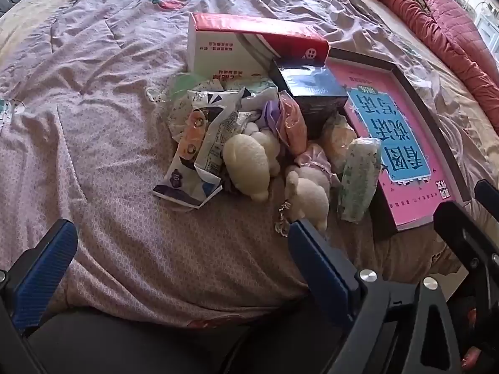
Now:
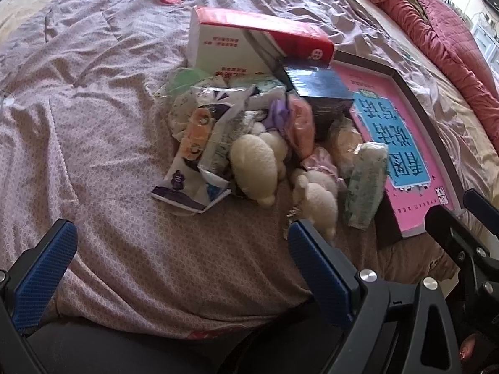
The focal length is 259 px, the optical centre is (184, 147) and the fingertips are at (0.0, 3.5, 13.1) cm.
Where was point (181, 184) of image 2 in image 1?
[179, 182]
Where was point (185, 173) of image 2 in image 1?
[182, 172]
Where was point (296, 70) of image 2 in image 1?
[290, 70]
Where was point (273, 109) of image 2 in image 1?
[266, 109]
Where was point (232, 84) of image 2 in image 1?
[228, 87]
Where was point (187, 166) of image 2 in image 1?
[184, 165]
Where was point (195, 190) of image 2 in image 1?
[193, 187]
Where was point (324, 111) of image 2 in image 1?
[318, 109]
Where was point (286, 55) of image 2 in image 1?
[280, 56]
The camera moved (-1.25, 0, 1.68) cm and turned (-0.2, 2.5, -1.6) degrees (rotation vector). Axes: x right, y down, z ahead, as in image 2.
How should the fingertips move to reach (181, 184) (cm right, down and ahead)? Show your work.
Match in image 1: (179, 182)
Lens distortion: small
Corrected for the turn = (179, 182) rotated by (0.2, -2.5, 1.6) degrees = (167, 181)
Disparity in x = 167 - 181 = -14 px
Pixels from centre = 167 - 184 = -17 px
Depth = (focal length × move right - pixels from centre × move ahead) / disparity = (259 × (-1.25) - (-17) × 1.68) / (-14) = (-323.75 - (-28.56)) / (-14) = -295.19 / (-14) = 21.1 cm
Right of the camera = (x - centre x) × depth / focal length = (181 - 184) × 21.1 / 259 = -0.2 cm
Down from the camera = (y - centre y) × depth / focal length = (184 - 147) × 21.1 / 259 = 3.0 cm
Offset = (right, down, depth) - fingertips = (-0.2, 3.0, 21.1) - (0.0, 3.5, 13.1) = (-0.2, -0.5, 8.0) cm
Would closing now pinch that exact spot? no
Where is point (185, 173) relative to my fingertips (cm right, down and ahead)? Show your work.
Match in image 1: (182, 172)
Lens distortion: small
Corrected for the turn = (182, 172) rotated by (0.2, -2.5, 1.6) degrees = (170, 171)
Disparity in x = 170 - 185 = -15 px
Pixels from centre = 170 - 184 = -14 px
Depth = (focal length × move right - pixels from centre × move ahead) / disparity = (259 × (-1.25) - (-14) × 1.68) / (-15) = (-323.75 - (-23.52)) / (-15) = -300.23 / (-15) = 20.0 cm
Right of the camera = (x - centre x) × depth / focal length = (185 - 184) × 20.0 / 259 = 0.1 cm
Down from the camera = (y - centre y) × depth / focal length = (173 - 147) × 20.0 / 259 = 2.0 cm
Offset = (right, down, depth) - fingertips = (0.1, 2.0, 20.0) - (0.0, 3.5, 13.1) = (0.1, -1.5, 6.9) cm
Would closing now pinch that exact spot? no
